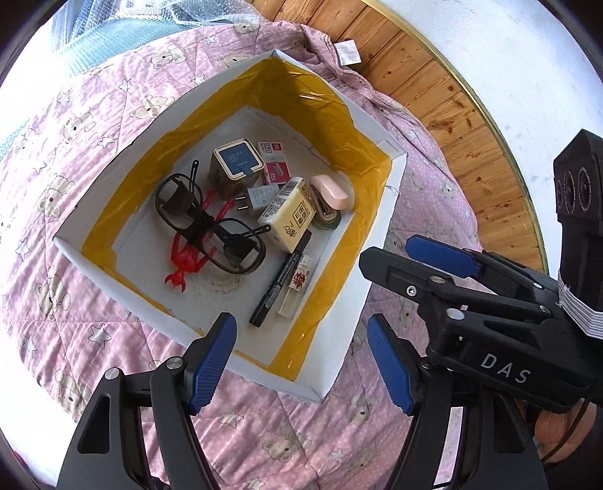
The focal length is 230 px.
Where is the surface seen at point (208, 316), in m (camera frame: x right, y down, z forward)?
(-0.101, 0.067, 0.232)

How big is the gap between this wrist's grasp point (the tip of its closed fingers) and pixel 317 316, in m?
0.100

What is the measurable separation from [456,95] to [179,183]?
0.562m

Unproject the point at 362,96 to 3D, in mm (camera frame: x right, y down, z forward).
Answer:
(142, -365, 426)

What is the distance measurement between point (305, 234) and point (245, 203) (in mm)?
84

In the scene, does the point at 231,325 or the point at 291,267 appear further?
the point at 291,267

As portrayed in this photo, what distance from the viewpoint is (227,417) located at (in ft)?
0.691

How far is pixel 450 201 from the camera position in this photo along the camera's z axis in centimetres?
48.5

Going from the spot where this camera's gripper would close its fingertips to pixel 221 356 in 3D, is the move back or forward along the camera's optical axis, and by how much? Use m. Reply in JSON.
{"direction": "back", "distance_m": 0.039}

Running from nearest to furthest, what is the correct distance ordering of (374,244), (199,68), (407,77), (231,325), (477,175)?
(231,325) → (374,244) → (199,68) → (407,77) → (477,175)

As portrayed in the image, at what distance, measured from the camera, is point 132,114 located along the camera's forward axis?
8.66 inches

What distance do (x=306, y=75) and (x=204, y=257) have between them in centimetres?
25.0

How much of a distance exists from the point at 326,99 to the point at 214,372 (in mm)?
304

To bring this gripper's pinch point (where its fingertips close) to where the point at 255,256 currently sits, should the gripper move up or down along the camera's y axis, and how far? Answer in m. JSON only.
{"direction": "up", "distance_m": 0.034}

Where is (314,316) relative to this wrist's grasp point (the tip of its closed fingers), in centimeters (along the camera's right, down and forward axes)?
(1.4, 2.8, 10.0)

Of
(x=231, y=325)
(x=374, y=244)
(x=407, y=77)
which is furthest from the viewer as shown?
(x=407, y=77)

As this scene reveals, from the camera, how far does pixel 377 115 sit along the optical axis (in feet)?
1.390

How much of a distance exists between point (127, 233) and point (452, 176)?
0.668 meters

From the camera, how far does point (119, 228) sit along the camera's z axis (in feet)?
0.583

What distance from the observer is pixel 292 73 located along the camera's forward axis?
0.742ft

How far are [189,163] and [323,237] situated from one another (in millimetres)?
207

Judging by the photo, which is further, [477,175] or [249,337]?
[477,175]

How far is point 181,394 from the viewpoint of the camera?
0.200 ft

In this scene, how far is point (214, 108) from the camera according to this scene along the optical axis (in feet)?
0.689

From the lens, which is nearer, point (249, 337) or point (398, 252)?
point (249, 337)

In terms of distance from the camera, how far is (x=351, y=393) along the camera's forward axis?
0.286m

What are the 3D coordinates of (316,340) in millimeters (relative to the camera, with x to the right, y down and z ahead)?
(14, 78, 201)
